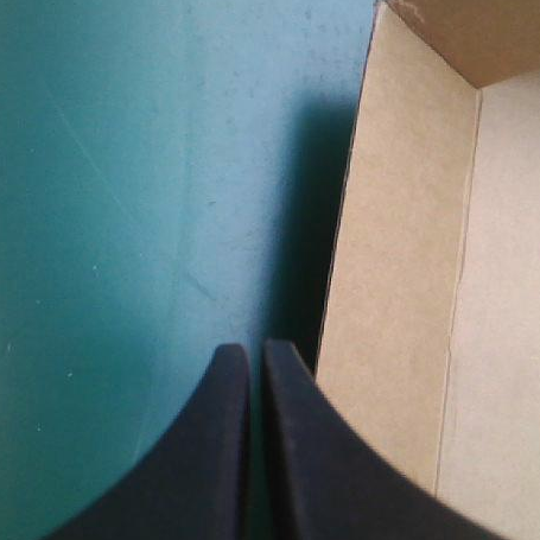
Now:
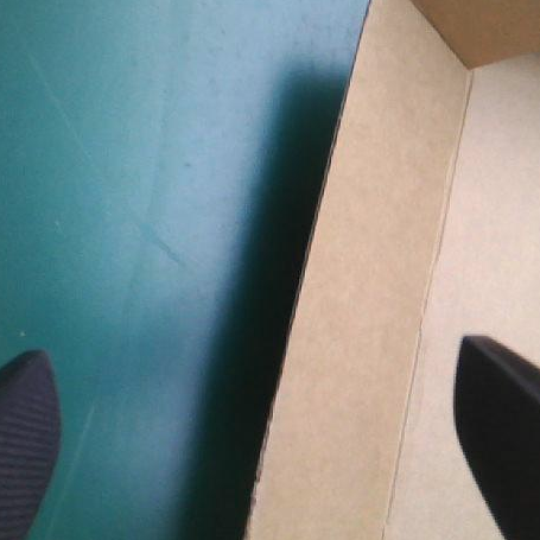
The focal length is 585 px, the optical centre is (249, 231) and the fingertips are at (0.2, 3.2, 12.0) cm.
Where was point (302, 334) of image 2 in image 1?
[329, 361]
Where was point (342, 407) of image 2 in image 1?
[375, 431]
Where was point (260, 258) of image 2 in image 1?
[287, 288]
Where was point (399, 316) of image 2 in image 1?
[426, 337]
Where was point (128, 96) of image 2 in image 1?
[152, 142]
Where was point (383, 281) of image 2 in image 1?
[408, 304]
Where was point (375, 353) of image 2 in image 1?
[404, 375]
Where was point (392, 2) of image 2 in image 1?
[393, 35]
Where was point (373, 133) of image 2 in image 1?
[384, 161]
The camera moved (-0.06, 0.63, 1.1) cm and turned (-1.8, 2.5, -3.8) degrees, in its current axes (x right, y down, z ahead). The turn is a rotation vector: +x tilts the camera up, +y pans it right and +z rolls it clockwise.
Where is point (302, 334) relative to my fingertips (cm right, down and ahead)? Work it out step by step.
Same point in image 1: (329, 361)
Lens distortion: small
Corrected for the turn = (329, 361) rotated by (1.8, -2.5, 3.8) degrees = (295, 345)
Shift in y = 345 - 334 = 11 px
Pixels from centre = 345 - 231 = 114 px
Depth = (focal length * move down - pixels from centre * move ahead) / shift = (585 * 0.63 - 114 * 1.1) / 11 = (368.55 - 125.4) / 11 = 243.15 / 11 = 22.1 cm
Right of the camera = (x - centre x) * depth / focal length = (302 - 249) * 22.1 / 585 = 2.0 cm
Down from the camera = (y - centre y) * depth / focal length = (334 - 231) * 22.1 / 585 = 3.9 cm
From the fingertips = (right, down, depth) - fingertips = (2.0, 3.9, 22.1) - (0.2, 3.2, 12.0) = (1.8, 0.7, 10.1) cm
Between the fingers? no
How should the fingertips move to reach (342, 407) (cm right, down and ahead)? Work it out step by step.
Same point in image 1: (375, 431)
Lens distortion: small
Corrected for the turn = (375, 431) rotated by (1.8, -2.5, 3.8) degrees = (335, 416)
Shift in y = 416 - 407 = 9 px, too small to triangulate
Estimated depth ≈ 24.2 cm
Right of the camera = (x - centre x) * depth / focal length = (342 - 249) * 24.2 / 585 = 3.8 cm
Down from the camera = (y - centre y) * depth / focal length = (407 - 231) * 24.2 / 585 = 7.3 cm
From the fingertips = (right, down, depth) - fingertips = (3.8, 7.3, 24.2) - (0.2, 3.2, 12.0) = (3.6, 4.1, 12.2) cm
Between the fingers? no
